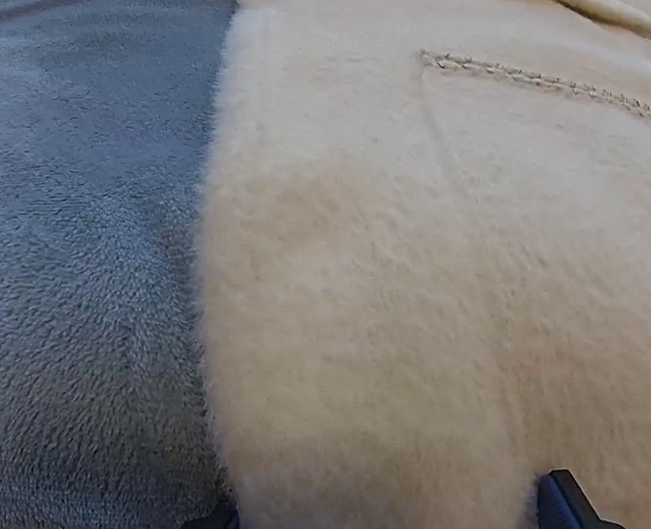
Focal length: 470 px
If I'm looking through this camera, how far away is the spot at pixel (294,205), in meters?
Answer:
0.112
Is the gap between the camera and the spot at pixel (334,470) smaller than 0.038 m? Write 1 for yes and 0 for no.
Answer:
0
